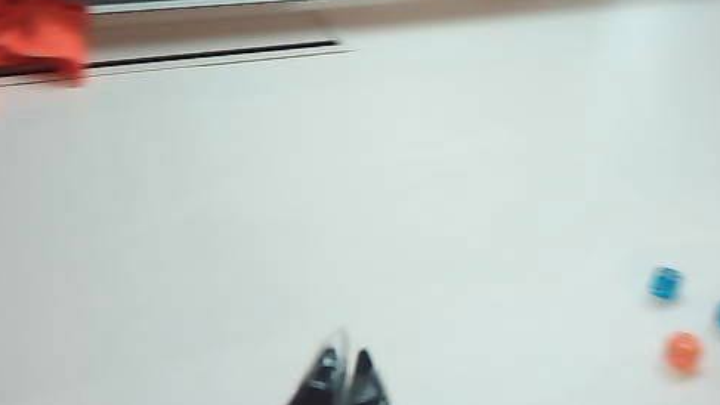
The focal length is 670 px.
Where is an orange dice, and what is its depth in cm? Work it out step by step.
Pixel: (683, 346)
Opposite edges: (677, 369), (688, 333)
Size in pixels = √((688 - 677)² + (369 - 333)²) = 38 px
True size ≈ 1.6 cm
Distance = focal length × true size / size in pixels = 670 × 1.6 / 38 = 28.2 cm
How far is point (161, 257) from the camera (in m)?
0.354
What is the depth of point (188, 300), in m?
0.327
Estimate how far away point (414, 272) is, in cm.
35.3
